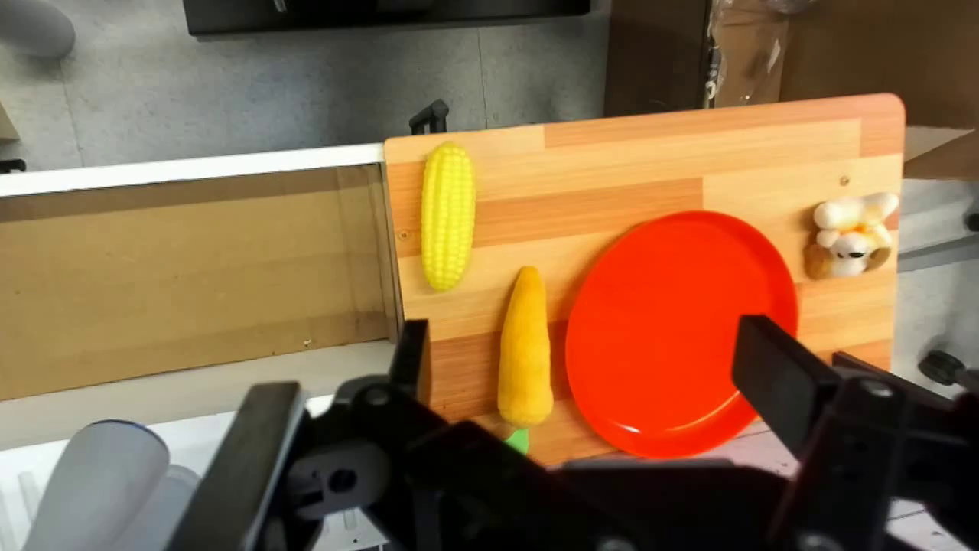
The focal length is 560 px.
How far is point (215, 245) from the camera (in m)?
0.431
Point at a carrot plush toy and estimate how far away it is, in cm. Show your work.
Position in the image: (525, 348)
Edges: (500, 360), (550, 360)
Apparent span = 550 - 500 = 50 px
Actual span: about 3.3 cm
Depth = focal length * actual span / apparent span = 560 * 3.3 / 50 = 37.0 cm
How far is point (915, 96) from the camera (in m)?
0.783
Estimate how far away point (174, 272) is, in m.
0.428
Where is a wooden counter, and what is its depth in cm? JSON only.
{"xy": [584, 179], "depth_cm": 38.1}
